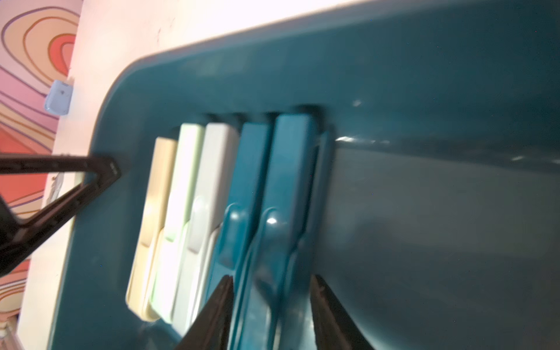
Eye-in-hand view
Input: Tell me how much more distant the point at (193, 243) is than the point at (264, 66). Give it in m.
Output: 0.042 m.
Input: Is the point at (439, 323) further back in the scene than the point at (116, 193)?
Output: No.
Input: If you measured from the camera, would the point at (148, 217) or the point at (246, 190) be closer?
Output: The point at (246, 190).
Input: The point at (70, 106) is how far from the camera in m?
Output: 0.372 m.
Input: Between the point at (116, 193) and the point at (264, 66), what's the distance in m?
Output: 0.155 m.
